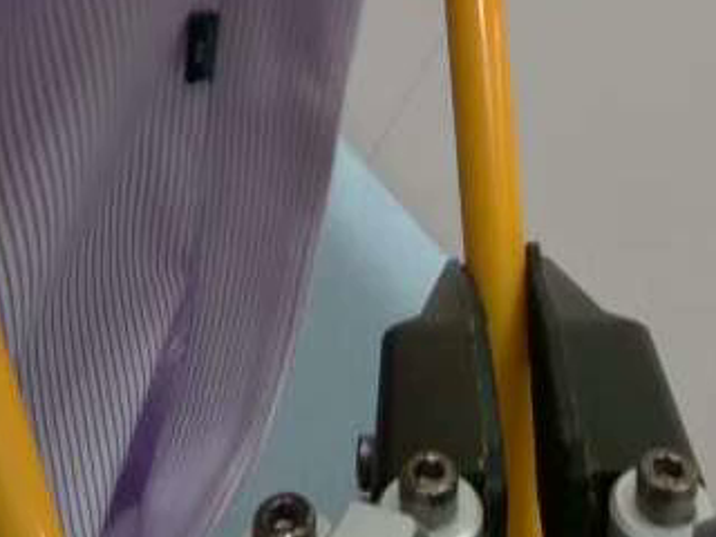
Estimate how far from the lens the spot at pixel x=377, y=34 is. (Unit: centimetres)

66.1 cm

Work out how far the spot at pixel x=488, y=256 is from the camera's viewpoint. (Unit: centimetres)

13.0 cm

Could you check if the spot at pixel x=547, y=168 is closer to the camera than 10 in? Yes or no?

no

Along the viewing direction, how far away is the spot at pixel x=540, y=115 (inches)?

24.4 in

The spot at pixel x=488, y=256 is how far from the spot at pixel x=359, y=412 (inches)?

16.4 in

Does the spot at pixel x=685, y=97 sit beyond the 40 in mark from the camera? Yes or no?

no

